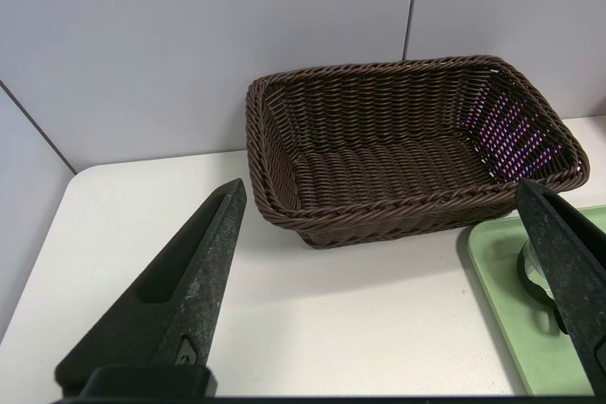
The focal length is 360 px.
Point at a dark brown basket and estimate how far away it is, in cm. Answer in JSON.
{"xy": [394, 146], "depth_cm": 45.6}
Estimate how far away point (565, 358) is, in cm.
30.6
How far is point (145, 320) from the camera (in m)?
0.069
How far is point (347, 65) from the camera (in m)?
0.392
